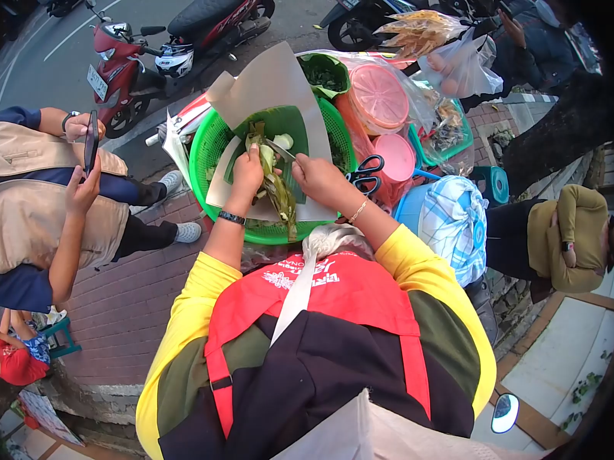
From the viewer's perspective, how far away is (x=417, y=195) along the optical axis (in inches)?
20.75

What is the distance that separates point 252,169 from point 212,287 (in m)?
0.22

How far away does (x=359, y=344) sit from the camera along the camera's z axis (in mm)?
179

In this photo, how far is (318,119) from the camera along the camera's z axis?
0.44m

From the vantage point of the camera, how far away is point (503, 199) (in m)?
1.11

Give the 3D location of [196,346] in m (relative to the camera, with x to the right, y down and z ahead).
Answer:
(-0.116, 0.128, 0.213)

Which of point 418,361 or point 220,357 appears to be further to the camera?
point 220,357

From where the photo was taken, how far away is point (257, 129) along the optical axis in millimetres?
461

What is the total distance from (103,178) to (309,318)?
688mm

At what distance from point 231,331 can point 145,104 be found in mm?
1887

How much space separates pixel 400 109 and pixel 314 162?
0.30m

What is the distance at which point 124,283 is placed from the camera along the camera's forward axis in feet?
4.17

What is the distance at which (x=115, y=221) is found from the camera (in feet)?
1.68

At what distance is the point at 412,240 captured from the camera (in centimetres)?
38.6

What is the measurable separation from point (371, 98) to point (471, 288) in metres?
0.67

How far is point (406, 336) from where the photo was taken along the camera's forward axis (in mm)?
191

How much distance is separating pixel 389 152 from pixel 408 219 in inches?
6.67

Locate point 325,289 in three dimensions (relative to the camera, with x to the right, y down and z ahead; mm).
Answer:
(22, 69, 270)

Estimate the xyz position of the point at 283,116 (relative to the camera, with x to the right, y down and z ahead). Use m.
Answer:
(-0.046, -0.237, 0.452)
